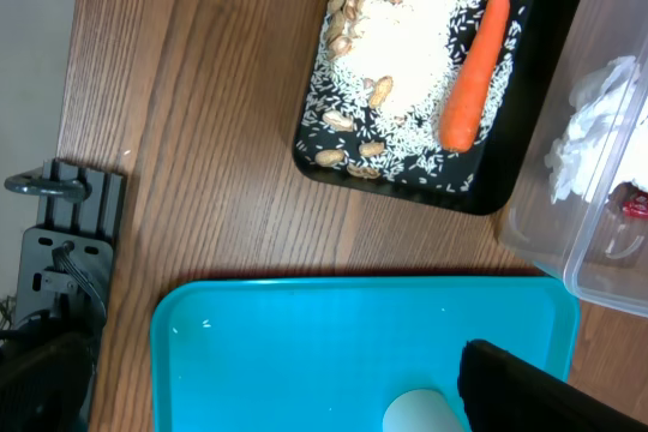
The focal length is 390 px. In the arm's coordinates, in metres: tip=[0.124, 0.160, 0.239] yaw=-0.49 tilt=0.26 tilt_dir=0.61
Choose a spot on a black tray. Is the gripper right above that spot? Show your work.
Black tray: at (492, 161)
Where the gripper would land: (240, 191)
Error right in the image ≈ 0.218 m
Error up in the image ≈ 0.028 m
Image right, in the arm's axes = (cos(yaw), sin(yaw)) = (cos(-0.49), sin(-0.49)) = (0.882, -0.471)
Image up, in the arm's axes = (-sin(yaw), cos(yaw)) = (0.471, 0.882)
Move = error right · image right + error up · image up = 0.218 · (0.882, -0.471) + 0.028 · (0.471, 0.882) = (0.205, -0.078) m
New position = tip + move = (0.124, 0.160) + (0.205, -0.078) = (0.329, 0.082) m
Distance to move = √(0.205² + (-0.078)²) = 0.219 m
Lined up (within 0.02 m)? 0.219 ≥ 0.02, so no
